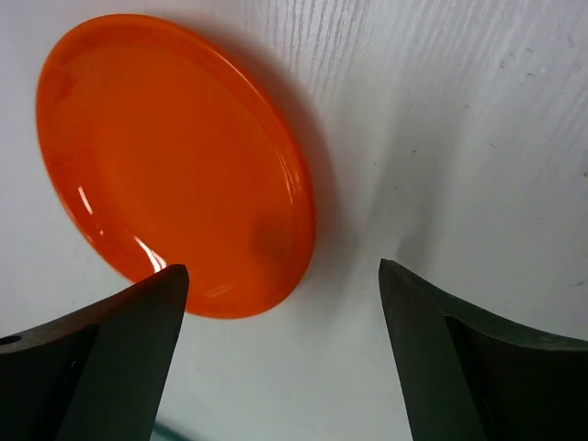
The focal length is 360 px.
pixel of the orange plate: (x=170, y=156)
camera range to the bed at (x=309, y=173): not found
